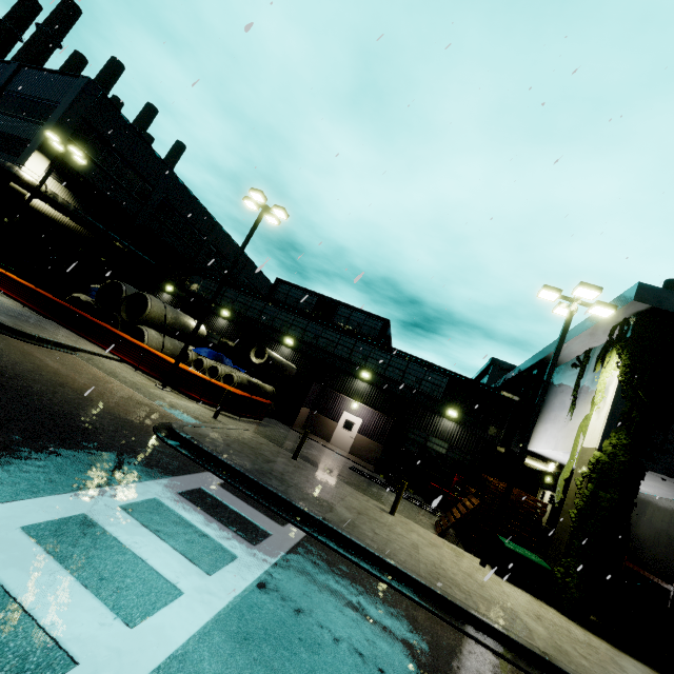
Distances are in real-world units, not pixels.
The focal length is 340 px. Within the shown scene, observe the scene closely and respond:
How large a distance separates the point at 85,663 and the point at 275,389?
21110 millimetres

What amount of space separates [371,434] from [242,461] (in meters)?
15.2

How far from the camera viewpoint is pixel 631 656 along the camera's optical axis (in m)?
8.98

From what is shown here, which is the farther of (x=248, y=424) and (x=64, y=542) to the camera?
(x=248, y=424)

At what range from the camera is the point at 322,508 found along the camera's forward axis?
29.2ft

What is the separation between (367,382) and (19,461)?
18792 mm

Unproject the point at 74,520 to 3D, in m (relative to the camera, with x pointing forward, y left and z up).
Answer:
(4.45, 3.47, -2.43)

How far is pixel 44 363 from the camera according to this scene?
423 inches

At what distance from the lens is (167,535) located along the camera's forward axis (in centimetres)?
509

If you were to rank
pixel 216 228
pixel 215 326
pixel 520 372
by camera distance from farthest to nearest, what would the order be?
pixel 216 228 > pixel 215 326 > pixel 520 372

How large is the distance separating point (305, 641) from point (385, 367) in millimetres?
18947

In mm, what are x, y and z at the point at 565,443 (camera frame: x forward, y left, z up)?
(14375, -9726, -4560)

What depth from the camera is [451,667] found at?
523 cm

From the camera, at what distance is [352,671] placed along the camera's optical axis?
13.7 feet

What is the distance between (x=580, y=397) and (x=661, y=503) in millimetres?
4908

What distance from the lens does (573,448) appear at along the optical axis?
43.5ft

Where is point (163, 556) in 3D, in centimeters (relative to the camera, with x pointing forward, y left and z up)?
(459, 236, -299)

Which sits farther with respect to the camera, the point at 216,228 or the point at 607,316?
the point at 216,228

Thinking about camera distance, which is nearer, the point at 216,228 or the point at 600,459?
the point at 600,459

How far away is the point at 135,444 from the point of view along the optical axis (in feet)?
25.7

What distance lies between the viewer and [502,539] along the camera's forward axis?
11219 mm

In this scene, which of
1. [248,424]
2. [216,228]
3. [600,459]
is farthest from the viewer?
[216,228]

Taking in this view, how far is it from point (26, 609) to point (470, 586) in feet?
29.4
